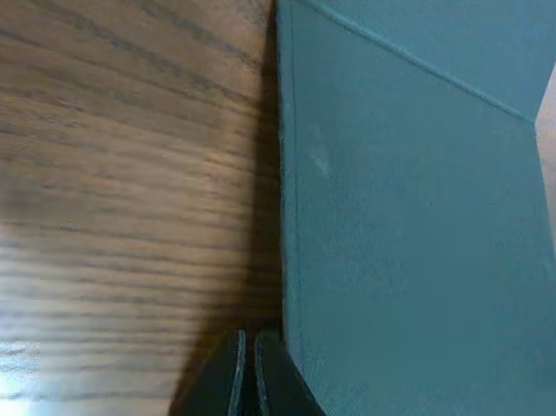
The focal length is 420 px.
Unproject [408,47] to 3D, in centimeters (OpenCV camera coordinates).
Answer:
(5.4, -6.7, 17.6)

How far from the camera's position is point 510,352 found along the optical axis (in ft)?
0.615

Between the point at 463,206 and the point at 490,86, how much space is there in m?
0.075

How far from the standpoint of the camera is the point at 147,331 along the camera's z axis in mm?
148

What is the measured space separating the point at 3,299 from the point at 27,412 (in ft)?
0.138

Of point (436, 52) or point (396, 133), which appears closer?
point (396, 133)

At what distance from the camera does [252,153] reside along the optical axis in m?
0.154

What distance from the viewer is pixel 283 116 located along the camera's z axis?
130 mm

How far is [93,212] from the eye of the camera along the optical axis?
0.413 ft

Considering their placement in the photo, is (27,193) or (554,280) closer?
(27,193)

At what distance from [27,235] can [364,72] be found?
0.419ft

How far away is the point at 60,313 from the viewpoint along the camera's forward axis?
5.04 inches

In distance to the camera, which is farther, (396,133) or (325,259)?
(396,133)

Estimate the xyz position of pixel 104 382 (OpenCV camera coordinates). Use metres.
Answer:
(-0.062, 0.062, 0.143)

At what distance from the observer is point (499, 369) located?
17.8 cm

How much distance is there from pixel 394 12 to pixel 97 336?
16.5 cm

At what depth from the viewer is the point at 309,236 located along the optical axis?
0.410 ft
